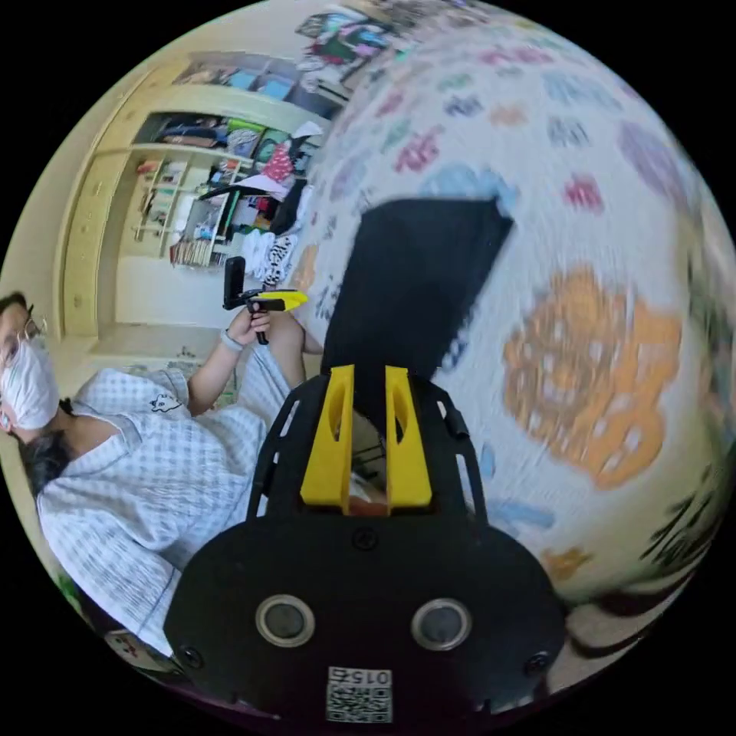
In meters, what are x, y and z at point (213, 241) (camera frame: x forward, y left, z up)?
(1.491, 1.465, 1.255)

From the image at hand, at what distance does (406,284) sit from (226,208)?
2.315 m

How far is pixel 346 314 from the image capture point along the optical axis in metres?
0.328

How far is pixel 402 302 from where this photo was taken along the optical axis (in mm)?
248

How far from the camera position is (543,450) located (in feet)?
0.431

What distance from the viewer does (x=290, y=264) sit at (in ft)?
1.929

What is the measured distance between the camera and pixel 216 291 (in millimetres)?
2005

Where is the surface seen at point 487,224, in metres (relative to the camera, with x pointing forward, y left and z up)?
(0.163, -0.118, 0.148)

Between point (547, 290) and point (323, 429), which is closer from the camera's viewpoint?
point (323, 429)

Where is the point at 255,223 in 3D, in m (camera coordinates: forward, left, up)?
(1.714, 1.156, 1.542)

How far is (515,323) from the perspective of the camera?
0.155m

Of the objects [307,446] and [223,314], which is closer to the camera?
[307,446]

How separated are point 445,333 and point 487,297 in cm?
5.5

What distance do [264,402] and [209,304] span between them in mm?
2423

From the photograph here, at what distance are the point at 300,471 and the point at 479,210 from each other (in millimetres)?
263

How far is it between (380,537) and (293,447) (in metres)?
0.045

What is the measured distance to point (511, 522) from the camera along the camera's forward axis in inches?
5.42

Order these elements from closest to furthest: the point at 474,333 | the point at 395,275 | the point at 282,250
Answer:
the point at 474,333
the point at 395,275
the point at 282,250

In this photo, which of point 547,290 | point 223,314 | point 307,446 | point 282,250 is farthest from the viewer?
point 223,314

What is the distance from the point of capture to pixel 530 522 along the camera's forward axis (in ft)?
0.410

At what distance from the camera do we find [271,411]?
439 mm

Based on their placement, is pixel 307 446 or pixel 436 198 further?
pixel 436 198

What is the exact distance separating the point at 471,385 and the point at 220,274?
8.676ft
